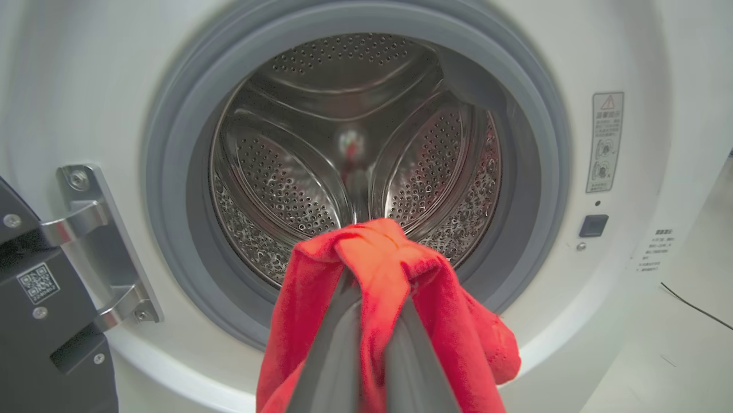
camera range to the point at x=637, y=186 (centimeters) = 20
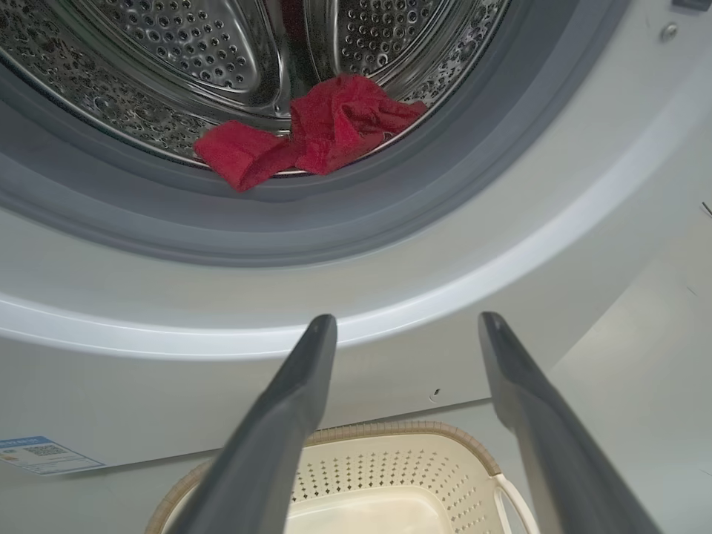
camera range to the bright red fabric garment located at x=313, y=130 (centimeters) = 24
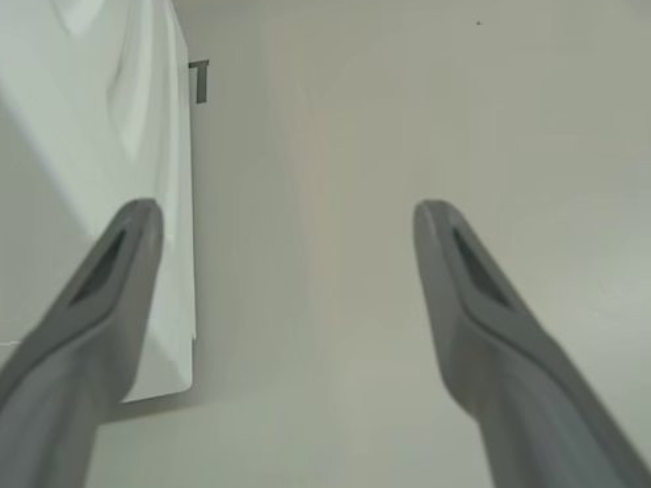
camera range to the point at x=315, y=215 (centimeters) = 56
